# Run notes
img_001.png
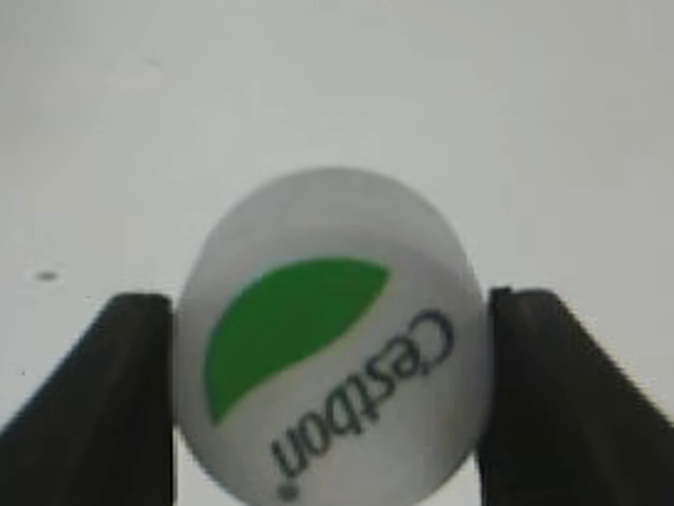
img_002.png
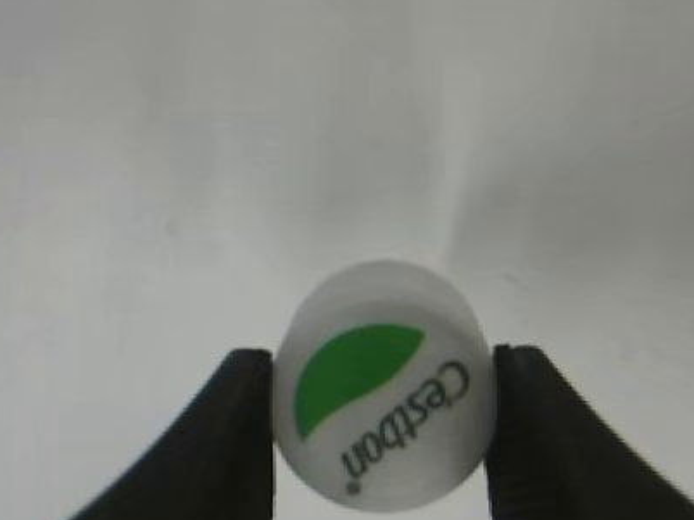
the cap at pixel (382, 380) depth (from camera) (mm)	103
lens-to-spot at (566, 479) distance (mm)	83
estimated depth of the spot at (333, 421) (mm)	105
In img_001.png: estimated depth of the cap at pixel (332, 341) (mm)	101
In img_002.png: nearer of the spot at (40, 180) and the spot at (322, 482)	spot at (322, 482)
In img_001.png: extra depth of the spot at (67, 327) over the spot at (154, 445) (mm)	185
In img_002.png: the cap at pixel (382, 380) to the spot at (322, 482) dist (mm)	15
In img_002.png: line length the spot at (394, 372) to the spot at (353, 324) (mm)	8
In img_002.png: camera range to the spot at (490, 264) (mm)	131
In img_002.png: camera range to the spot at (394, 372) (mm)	102
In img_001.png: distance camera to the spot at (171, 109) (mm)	272
